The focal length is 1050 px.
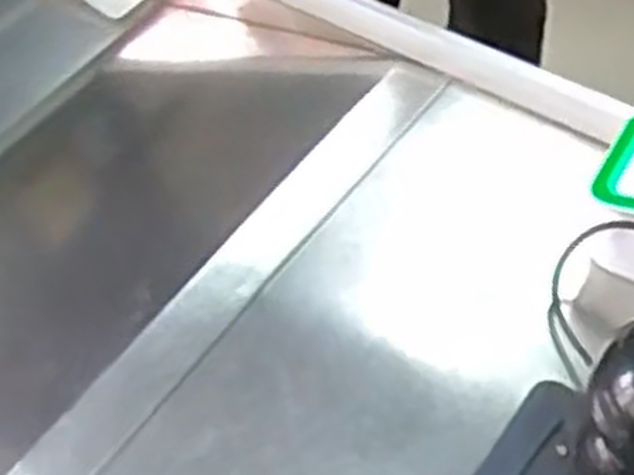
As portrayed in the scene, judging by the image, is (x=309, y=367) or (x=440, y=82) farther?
(x=440, y=82)

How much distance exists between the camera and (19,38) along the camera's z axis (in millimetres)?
1160

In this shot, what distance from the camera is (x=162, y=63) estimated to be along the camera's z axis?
1.16m

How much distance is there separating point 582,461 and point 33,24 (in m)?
0.79

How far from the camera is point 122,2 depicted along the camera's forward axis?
3.707 ft

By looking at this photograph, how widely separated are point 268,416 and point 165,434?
0.07 meters

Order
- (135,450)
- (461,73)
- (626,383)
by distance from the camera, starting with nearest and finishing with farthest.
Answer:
1. (626,383)
2. (135,450)
3. (461,73)

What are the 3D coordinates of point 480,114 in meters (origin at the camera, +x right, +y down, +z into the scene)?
(0.140, -0.106, 0.907)

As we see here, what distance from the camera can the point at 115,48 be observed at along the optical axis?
1.12 metres

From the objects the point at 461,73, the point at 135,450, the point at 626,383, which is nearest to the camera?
the point at 626,383

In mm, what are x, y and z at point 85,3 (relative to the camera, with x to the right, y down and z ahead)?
(-256, -259, 1148)

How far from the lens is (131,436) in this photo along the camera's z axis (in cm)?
70.6

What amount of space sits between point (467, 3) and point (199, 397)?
97.2 cm

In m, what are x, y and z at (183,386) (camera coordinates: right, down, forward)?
(-0.092, 0.102, 0.726)

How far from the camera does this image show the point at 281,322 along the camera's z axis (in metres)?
0.76

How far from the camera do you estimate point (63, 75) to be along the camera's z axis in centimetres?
112.1

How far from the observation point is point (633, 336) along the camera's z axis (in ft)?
1.93

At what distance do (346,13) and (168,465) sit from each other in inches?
17.63

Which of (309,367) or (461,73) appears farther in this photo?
(461,73)

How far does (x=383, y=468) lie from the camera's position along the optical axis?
694 millimetres

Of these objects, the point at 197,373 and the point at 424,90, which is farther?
the point at 424,90

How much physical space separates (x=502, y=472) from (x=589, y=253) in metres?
0.19

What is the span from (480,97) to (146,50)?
42.2cm
